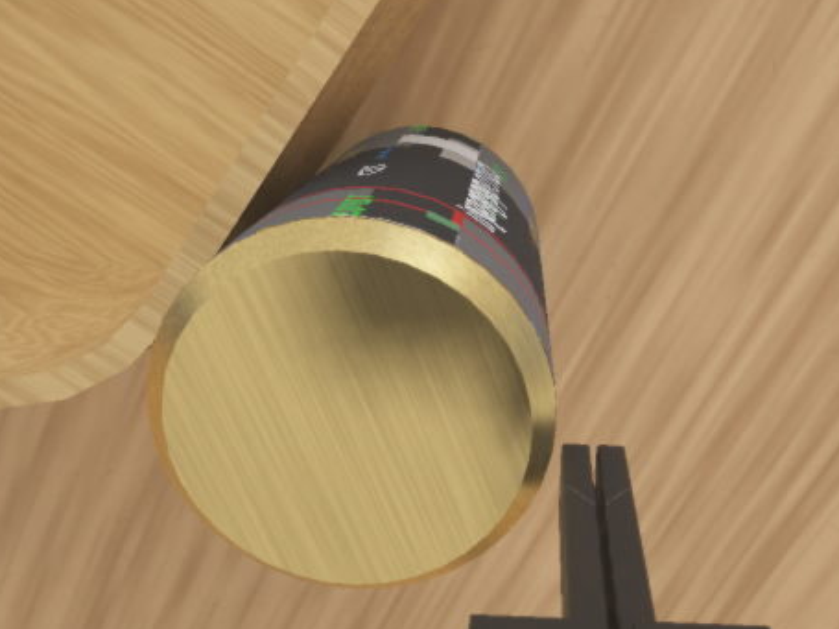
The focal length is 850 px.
Input: Up or down in my own frame, to aim at the can? Answer in a sentence.
Output: Going by the hand-eye camera, the hand must shift toward the can up.
Input: how much do we shift the wrist sideways to center the fingers on the can
Use millimetres. Answer in a sentence.
Output: The left-right offset of the can with respect to the end effector is 35 mm to the left.
Input: Sideways adjustment for the spot at (165, 535)? Use millimetres. Answer in a sentence.
Output: The side-to-side move that centers the gripper on the spot at (165, 535) is 132 mm to the left.
Input: What left-right shift would put the TCP in line with the spot at (24, 377)? Use millimetres. Answer in a sentence.
Output: Measured sideways from the fingers, the position of the spot at (24, 377) is 112 mm to the left.
Input: from the fingertips, is the spot at (2, 574) under 600 mm away
(Y/N)
Output: Y
Input: The spot at (165, 535) — how far ahead of the fingertips along the approach axis? Use millimetres. Answer in a sentence.
Output: In the pointing direction, the distance still to close between the jaws and the spot at (165, 535) is 112 mm.
Input: how far ahead along the gripper direction is the spot at (24, 377)
Use millimetres. Answer in a sentence.
Output: Looking down the gripper's axis, the fingertips are behind the spot at (24, 377) by 28 mm.
